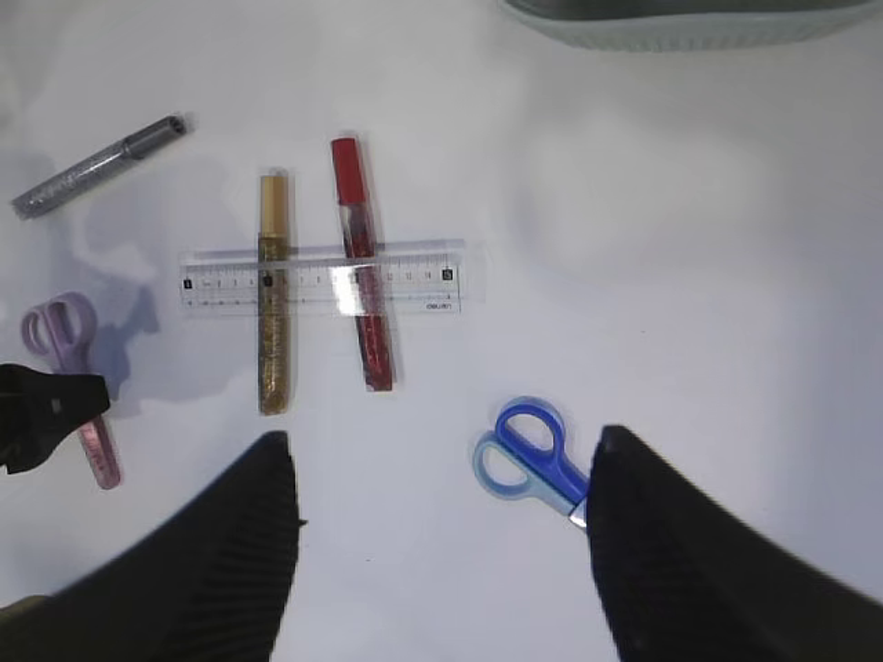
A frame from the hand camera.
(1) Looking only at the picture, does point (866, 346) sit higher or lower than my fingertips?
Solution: Higher
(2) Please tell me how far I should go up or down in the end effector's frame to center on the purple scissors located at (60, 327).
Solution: Down by 0.115 meters
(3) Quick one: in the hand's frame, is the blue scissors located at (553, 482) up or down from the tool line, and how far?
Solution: Down by 0.141 meters
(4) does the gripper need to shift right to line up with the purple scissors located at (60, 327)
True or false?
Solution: False
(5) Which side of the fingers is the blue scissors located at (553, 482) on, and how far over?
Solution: Right by 0.059 meters
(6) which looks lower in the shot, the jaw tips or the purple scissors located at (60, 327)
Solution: The jaw tips
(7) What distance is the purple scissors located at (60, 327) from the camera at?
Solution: 0.425 meters
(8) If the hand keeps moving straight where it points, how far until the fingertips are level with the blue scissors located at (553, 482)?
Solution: 0.163 meters
